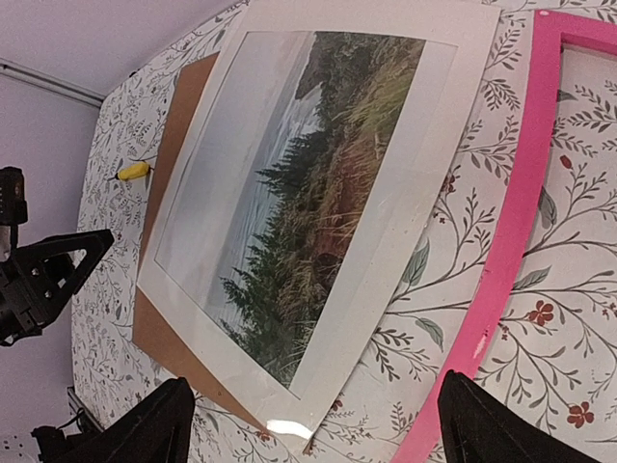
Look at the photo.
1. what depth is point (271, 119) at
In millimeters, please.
300 mm
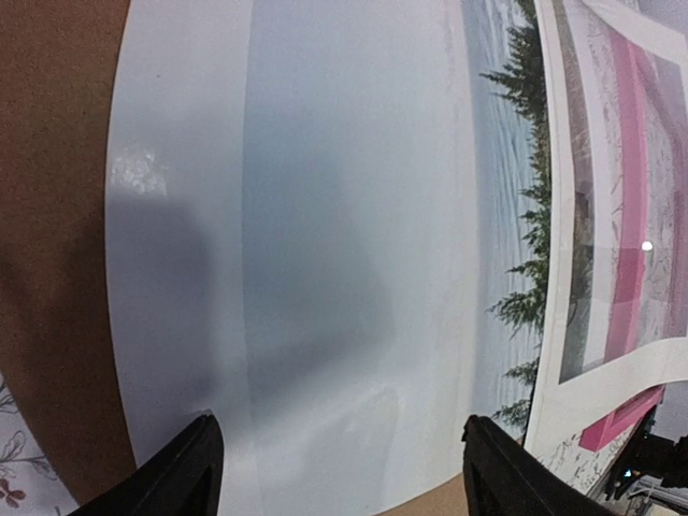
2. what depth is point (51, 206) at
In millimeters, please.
72 mm
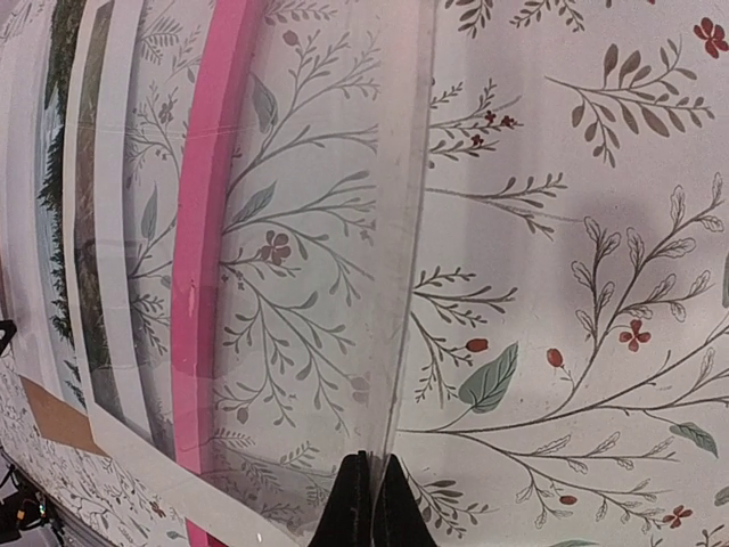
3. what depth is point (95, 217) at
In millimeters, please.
212 mm
